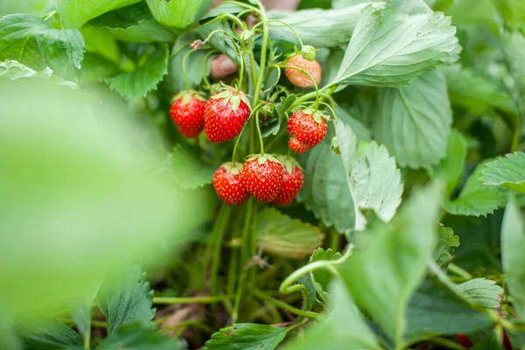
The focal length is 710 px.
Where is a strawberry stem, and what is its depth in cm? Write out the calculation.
Position in the image: (259, 132)
Opposite edges: (256, 111), (262, 154)
Size in pixels = sqrt((262 - 256)**2 + (154 - 111)**2) = 43 px
Actual size ~ 2.7 cm
Depth = focal length * actual size / size in pixels = 710 * 2.7 / 43 = 44.6 cm
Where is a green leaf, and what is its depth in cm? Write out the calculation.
Position in the image: (393, 263)
Opposite edges: (372, 318), (426, 188)
Size in pixels = sqrt((426 - 372)**2 + (318 - 188)**2) = 141 px
Actual size ~ 6.5 cm
Depth = focal length * actual size / size in pixels = 710 * 6.5 / 141 = 32.7 cm
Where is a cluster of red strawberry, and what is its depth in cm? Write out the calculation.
Position in the image: (231, 125)
Opposite edges: (175, 123), (318, 143)
Size in pixels = sqrt((318 - 175)**2 + (143 - 123)**2) = 144 px
Actual size ~ 9.4 cm
Depth = focal length * actual size / size in pixels = 710 * 9.4 / 144 = 46.3 cm
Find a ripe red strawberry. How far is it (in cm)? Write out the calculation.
Position in the image: (226, 115)
Opposite edges: (211, 141), (240, 92)
Size in pixels = sqrt((240 - 211)**2 + (141 - 92)**2) = 57 px
Actual size ~ 3.7 cm
Depth = focal length * actual size / size in pixels = 710 * 3.7 / 57 = 46.1 cm
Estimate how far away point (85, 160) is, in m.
0.294
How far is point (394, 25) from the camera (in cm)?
46.5
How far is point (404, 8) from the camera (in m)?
0.511
